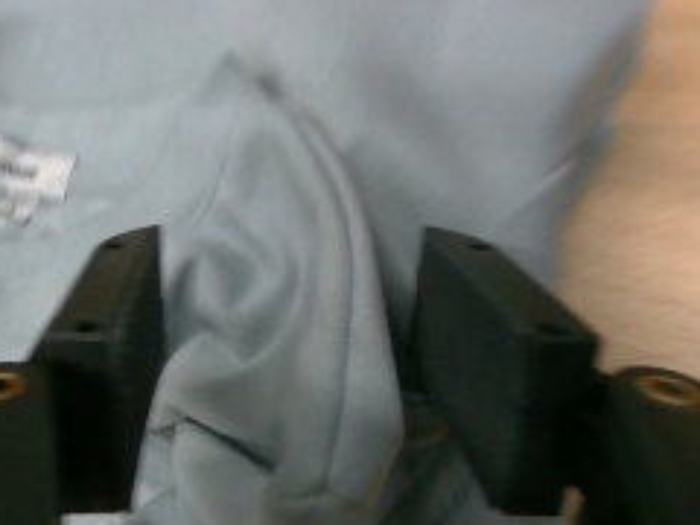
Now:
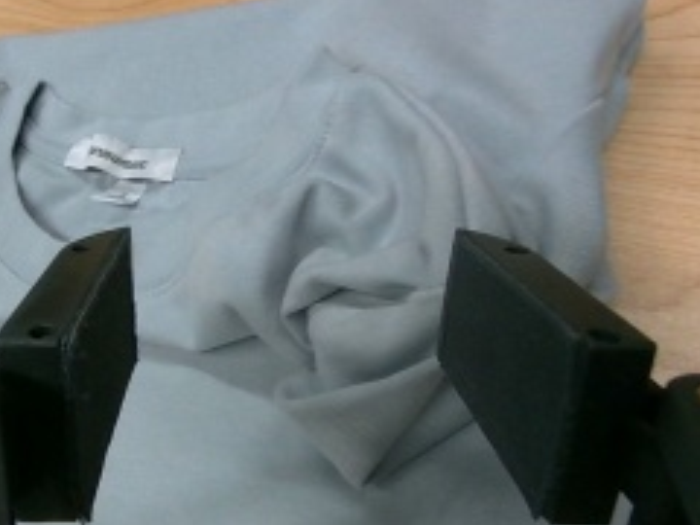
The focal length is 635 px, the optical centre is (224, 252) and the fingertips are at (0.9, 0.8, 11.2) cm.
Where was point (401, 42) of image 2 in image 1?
[327, 49]
